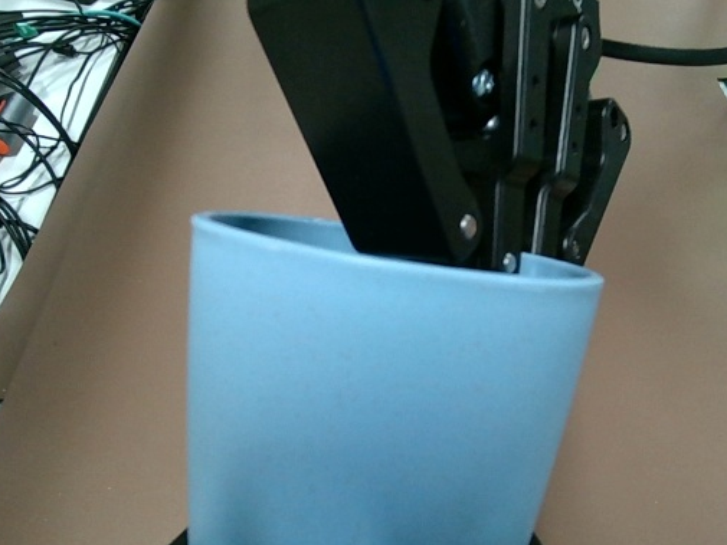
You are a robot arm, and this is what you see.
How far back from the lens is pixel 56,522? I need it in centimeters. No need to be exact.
46 centimeters, roughly.
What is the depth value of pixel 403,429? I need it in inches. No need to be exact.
The camera is 3 inches from pixel 403,429.
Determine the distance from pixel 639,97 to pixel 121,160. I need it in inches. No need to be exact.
Roughly 29 inches.
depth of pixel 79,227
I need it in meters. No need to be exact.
0.67 meters, roughly.
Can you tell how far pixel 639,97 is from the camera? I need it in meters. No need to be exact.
Pixel 639,97 sits about 0.82 meters away.
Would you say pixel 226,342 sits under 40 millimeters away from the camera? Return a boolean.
false
